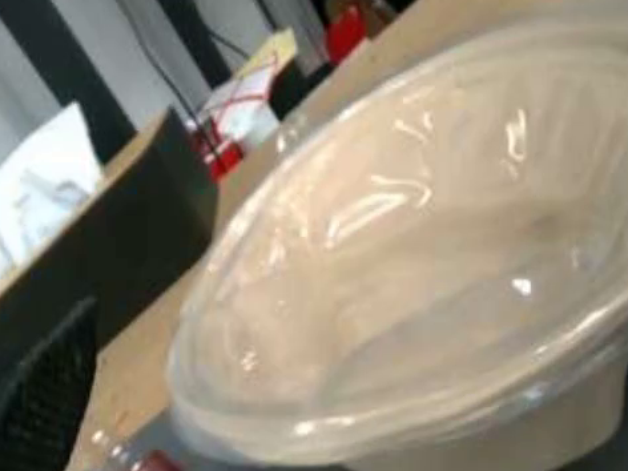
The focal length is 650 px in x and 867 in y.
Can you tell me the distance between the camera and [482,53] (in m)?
0.26

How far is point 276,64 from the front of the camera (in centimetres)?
112.5

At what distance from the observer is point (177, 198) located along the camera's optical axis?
0.51 m

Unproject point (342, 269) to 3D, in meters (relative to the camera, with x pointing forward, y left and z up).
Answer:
(0.290, -0.013, -0.012)

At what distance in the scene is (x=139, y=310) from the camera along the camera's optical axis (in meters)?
0.52

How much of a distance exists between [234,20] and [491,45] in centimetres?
146.2

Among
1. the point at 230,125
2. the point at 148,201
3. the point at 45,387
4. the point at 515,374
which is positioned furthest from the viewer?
the point at 230,125

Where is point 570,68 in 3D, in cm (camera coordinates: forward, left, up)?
(22.8, -8.9, 4.4)

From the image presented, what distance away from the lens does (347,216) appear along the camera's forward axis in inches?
11.43

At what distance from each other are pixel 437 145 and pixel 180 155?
31.6 cm

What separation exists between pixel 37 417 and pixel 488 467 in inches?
5.85

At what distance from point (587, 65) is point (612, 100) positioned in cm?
1.5

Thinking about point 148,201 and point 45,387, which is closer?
point 45,387

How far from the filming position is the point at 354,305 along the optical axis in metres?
0.28

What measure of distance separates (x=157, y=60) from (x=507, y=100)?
35.47 inches

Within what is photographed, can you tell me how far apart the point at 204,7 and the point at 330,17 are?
106.4 centimetres

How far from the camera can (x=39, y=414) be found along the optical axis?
0.322 feet

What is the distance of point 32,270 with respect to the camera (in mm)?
498

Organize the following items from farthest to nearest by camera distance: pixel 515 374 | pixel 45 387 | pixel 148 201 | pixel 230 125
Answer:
pixel 230 125 → pixel 148 201 → pixel 515 374 → pixel 45 387

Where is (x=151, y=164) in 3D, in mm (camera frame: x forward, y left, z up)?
(495, 125, 40)

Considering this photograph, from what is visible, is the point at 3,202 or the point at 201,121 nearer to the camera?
the point at 3,202

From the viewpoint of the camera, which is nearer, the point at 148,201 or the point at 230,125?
the point at 148,201

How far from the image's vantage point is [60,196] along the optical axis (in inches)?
21.06
